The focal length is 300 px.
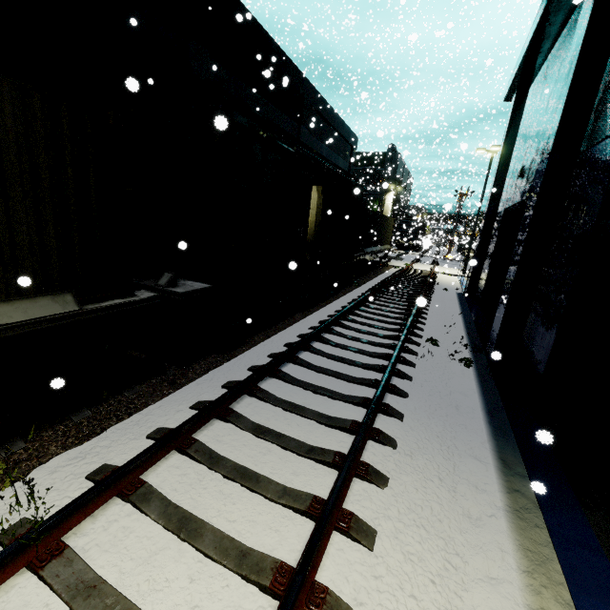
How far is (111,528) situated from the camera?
2850 mm

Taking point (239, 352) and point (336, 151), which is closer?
point (239, 352)

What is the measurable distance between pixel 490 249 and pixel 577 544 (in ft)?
47.4

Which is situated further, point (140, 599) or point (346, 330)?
point (346, 330)

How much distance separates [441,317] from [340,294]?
14.4 ft

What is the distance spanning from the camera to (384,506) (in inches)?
134

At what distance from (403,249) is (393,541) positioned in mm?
56337

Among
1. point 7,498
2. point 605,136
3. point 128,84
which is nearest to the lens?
point 7,498

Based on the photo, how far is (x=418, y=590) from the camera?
2.69 meters

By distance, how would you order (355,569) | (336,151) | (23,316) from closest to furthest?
(355,569)
(23,316)
(336,151)

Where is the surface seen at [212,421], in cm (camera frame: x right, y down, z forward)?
(-135, 170, 444)

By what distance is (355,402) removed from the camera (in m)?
5.25

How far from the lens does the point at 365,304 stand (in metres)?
12.0

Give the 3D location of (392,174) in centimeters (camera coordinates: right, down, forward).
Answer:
(1401, -2090, 4900)

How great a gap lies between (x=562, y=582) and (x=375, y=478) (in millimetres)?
1897

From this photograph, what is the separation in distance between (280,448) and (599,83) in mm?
9104

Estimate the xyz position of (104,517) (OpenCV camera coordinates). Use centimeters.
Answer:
(-194, 205, 295)

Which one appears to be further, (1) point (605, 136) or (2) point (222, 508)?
(1) point (605, 136)

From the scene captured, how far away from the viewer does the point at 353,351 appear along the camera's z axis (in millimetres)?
7547

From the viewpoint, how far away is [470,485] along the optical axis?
3.99 meters

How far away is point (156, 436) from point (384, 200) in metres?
51.3

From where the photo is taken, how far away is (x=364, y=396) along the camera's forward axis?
533 cm

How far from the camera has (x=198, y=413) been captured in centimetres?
420
